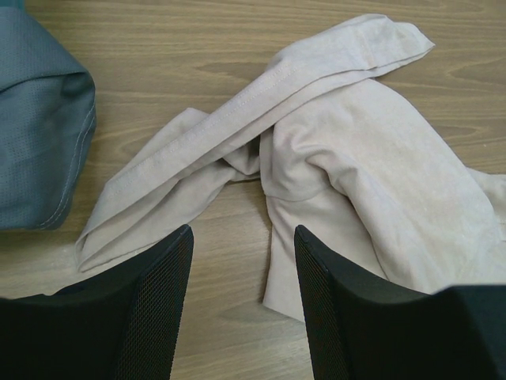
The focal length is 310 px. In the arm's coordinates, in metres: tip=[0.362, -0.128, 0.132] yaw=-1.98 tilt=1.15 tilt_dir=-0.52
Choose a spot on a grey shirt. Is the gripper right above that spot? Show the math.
Grey shirt: pixel (39, 119)
Going straight down, the gripper lands at: (215, 251)
Offset right in the picture ≈ -0.108 m
Offset up in the picture ≈ 0.063 m
Picture right, in the arm's axes = (cos(yaw), sin(yaw)) = (cos(-1.98), sin(-1.98)) = (-0.398, -0.917)
Picture up, in the arm's axes = (-sin(yaw), cos(yaw)) = (0.917, -0.398)
Move = offset right * picture right + offset up * picture up = -0.108 * (-0.398, -0.917) + 0.063 * (0.917, -0.398) = (0.101, 0.074) m
Goal = tip + move = (0.362, -0.128) + (0.101, 0.074) = (0.463, -0.054) m
Length of the move = sqrt(0.101^2 + 0.074^2) = 0.125 m
Lined up (within 0.02 m)? 0.125 >= 0.02, so no
